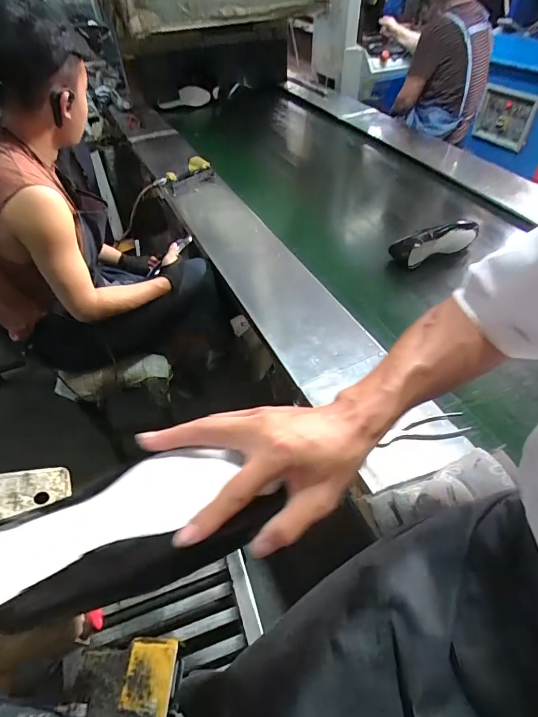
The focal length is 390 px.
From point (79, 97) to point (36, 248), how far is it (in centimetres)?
32.7

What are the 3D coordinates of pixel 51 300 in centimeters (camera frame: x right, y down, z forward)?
(-55.0, -14.6, 99.2)

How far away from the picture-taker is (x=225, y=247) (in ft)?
4.056

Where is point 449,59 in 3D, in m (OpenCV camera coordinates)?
(0.888, -1.470, 1.930)

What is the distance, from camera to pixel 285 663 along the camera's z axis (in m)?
0.452

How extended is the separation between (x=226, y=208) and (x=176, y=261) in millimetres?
340

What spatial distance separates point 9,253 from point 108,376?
0.413 meters

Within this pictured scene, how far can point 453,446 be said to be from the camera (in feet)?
2.504

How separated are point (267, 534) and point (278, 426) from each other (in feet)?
0.266

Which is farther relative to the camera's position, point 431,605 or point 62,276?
point 62,276

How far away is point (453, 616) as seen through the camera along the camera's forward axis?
1.413ft

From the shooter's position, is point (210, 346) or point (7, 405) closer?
point (210, 346)

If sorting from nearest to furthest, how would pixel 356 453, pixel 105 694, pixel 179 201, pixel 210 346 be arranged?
pixel 356 453, pixel 105 694, pixel 179 201, pixel 210 346

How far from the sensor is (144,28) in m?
1.710

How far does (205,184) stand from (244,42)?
1500mm

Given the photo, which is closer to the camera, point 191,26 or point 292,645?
point 292,645

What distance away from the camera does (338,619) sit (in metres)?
0.470

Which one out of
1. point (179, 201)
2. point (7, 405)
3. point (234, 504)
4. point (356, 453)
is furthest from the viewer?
point (7, 405)

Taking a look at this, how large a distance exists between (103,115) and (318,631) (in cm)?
238.1

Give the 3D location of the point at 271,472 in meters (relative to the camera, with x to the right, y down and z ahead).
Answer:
(0.002, 0.081, 0.281)

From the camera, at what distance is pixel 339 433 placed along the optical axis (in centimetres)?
31.1

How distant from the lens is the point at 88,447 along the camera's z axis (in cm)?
224.0

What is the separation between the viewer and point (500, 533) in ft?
1.513
